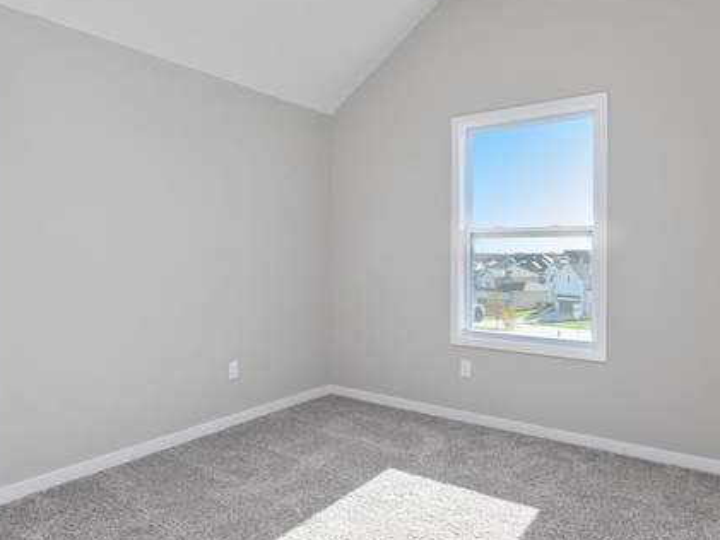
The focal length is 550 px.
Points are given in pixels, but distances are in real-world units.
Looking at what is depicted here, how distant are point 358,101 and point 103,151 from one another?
222 centimetres

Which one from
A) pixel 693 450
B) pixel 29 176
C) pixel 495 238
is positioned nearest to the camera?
pixel 29 176

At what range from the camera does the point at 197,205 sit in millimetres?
3645

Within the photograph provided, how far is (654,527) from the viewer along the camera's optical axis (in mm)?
2571

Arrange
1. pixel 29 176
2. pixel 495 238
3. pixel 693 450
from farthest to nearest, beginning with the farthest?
pixel 495 238, pixel 693 450, pixel 29 176

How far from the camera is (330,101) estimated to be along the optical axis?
460 cm

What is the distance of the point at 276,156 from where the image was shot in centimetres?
424

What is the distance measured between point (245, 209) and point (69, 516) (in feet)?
7.28

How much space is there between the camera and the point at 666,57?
3264 millimetres

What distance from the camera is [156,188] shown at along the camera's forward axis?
3.37 m

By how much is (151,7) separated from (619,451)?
3803 millimetres

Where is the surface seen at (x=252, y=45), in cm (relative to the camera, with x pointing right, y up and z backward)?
(-73, 151, -364)

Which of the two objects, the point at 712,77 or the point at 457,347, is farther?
the point at 457,347

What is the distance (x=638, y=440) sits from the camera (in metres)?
3.43

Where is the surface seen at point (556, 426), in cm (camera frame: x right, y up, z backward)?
(129, -103, -372)

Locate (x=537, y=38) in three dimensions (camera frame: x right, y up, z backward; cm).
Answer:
(118, 154, -369)

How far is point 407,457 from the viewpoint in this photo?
3.41m

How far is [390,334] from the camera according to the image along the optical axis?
4.48 m

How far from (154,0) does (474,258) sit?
8.84ft

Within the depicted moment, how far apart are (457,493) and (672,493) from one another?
1.10m

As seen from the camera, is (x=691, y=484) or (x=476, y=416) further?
(x=476, y=416)

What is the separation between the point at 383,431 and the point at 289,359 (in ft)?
3.36

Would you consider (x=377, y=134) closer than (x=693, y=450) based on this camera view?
No
